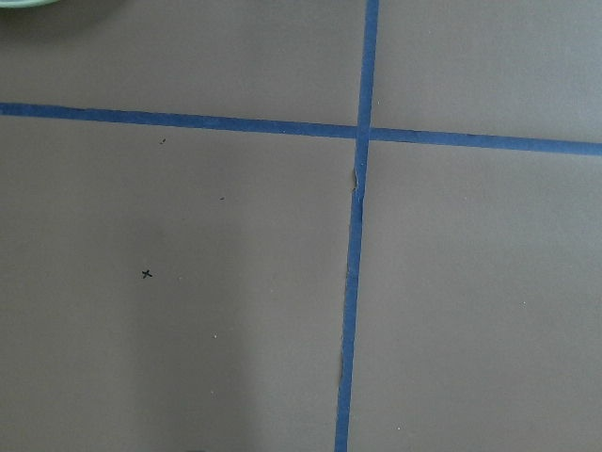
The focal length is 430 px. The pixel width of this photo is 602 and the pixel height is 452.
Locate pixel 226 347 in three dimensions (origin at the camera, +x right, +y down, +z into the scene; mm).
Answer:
(-62, 100, 353)

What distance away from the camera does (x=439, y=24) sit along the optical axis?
1.148 ft

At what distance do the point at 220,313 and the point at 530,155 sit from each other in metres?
0.283

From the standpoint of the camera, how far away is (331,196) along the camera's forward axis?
13.84 inches

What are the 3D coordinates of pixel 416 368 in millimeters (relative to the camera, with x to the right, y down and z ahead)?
(94, 118, 358)

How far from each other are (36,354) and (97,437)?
8.3 cm

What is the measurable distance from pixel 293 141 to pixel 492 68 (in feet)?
0.566

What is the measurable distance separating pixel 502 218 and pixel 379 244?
4.07 inches

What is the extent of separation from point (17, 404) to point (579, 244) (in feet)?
1.566

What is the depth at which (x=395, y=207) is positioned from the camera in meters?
0.353

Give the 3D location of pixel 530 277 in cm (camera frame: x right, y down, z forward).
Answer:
(18.8, 4.3, 35.8)

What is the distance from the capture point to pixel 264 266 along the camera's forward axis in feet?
1.154

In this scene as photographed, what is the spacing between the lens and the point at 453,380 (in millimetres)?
359

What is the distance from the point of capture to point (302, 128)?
0.349 m

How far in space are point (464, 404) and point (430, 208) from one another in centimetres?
16.5

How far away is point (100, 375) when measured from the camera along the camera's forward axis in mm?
350

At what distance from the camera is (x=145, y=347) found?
13.82 inches

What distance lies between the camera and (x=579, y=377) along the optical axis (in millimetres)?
362
